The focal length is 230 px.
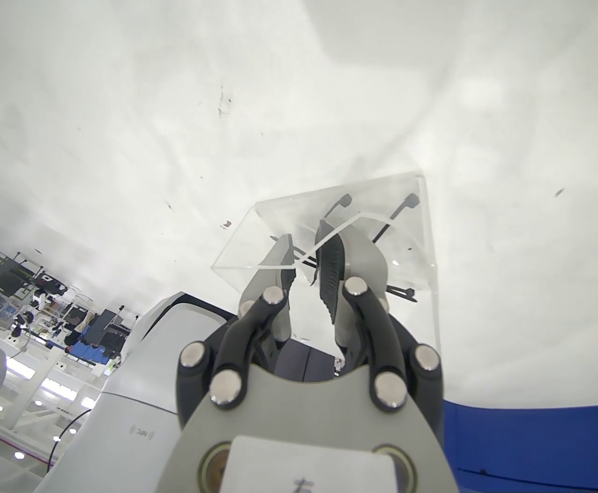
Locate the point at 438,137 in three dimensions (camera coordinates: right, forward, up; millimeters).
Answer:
(44, 76, 34)

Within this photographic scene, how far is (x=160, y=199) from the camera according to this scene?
0.145 m

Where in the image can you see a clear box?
(337, 190)

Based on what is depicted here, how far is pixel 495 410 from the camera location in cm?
38.6

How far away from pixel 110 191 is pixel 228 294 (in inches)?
5.92

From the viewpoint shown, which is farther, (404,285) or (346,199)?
(404,285)

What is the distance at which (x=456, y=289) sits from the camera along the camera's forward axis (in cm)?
13.6

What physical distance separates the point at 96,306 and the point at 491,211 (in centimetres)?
527.4

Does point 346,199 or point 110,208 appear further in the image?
point 110,208

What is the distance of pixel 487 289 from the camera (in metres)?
0.129

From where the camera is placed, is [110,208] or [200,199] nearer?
[200,199]

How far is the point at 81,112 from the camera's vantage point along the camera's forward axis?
0.342ft

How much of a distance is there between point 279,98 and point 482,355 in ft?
0.858

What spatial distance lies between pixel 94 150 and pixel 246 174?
0.104 m

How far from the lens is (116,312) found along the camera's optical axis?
3.530 m

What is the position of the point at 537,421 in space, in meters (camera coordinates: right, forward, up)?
(0.370, 0.333, -0.306)

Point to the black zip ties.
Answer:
(392, 220)

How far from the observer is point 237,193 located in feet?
0.397

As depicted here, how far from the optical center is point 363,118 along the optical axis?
0.077 m
